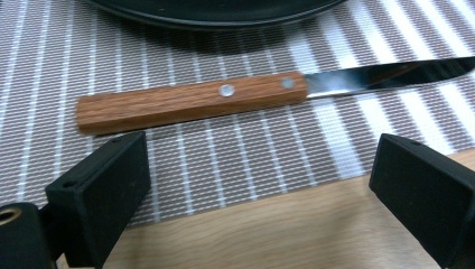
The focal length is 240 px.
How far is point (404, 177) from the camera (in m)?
0.073
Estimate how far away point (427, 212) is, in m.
0.067
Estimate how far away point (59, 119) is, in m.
0.109
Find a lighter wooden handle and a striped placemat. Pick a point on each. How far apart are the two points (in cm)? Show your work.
Lighter wooden handle: pixel (111, 113), depth ~ 9.8 cm
Striped placemat: pixel (230, 159), depth ~ 10.4 cm
Difference in the image plane ~ 5.2 cm
Depth difference = 10.4 - 9.8 = 0.6 cm
Distance = sqrt(difference in the image plane**2 + depth difference**2) = sqrt(5.2**2 + 0.6**2) = 5.2 cm
